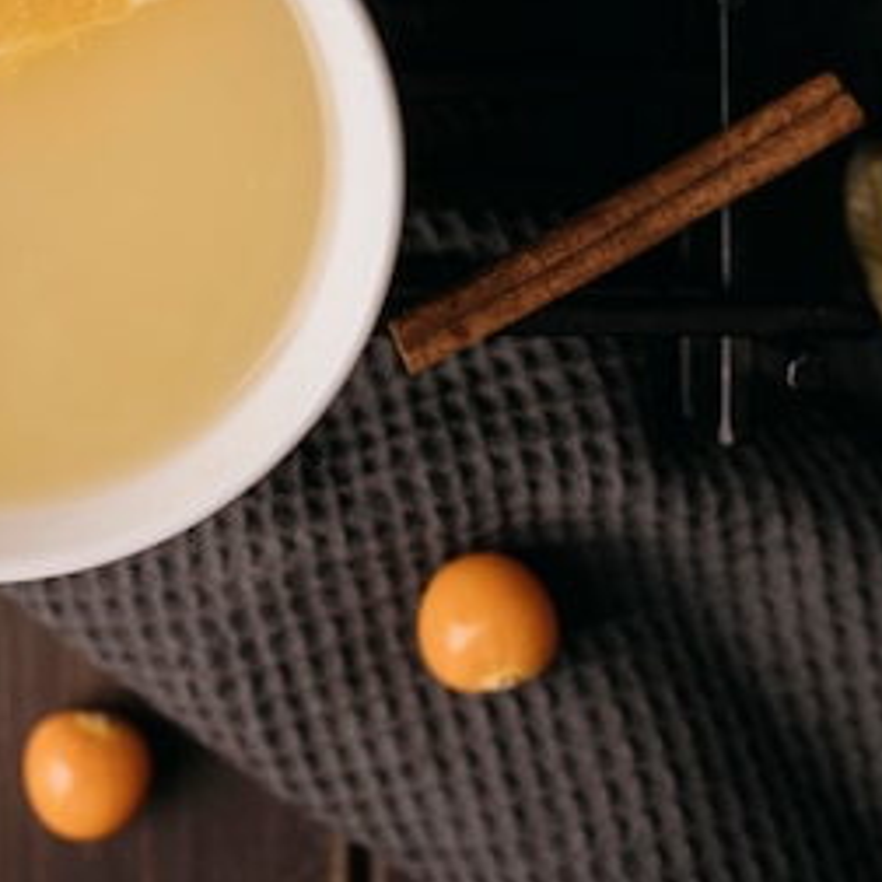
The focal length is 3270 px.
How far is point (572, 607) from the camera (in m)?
0.502
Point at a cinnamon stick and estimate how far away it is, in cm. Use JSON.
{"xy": [631, 222], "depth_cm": 46.4}
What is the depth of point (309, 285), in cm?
41.3
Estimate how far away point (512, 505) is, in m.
0.496
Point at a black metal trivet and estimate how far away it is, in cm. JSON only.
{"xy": [428, 12], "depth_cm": 48.9}
